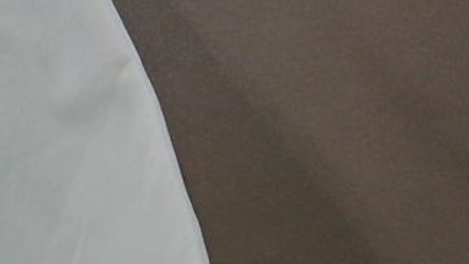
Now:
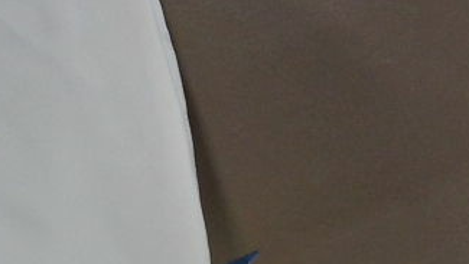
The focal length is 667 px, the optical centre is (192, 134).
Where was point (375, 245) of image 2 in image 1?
out of view
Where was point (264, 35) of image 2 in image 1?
[298, 101]
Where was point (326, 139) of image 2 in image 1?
[407, 251]
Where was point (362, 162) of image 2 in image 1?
out of view
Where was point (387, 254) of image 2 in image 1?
out of view
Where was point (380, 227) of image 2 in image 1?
out of view
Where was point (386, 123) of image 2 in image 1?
out of view
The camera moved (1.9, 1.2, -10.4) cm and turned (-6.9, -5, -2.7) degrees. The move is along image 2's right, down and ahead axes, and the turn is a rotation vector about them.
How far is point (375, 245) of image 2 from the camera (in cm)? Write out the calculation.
Same point in image 1: out of view, so can't triangulate
Depth ~ 29.0 cm
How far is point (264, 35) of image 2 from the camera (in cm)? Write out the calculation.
Same point in image 1: (298, 101)
Lens distortion: small
Without the rotation = (298, 101) rotated by (6.9, 5, 2.7) degrees = (364, 25)
Parallax in x = 364 - 264 = 100 px
Pixels from centre = 364 - 192 = 172 px
Depth = (focal length * move right - pixels from centre * move ahead) / parallax = (667 * 1.9 - 172 * (-10.4)) / 100 = (1267.3 - (-1788.8)) / 100 = 3056.1 / 100 = 30.6 cm
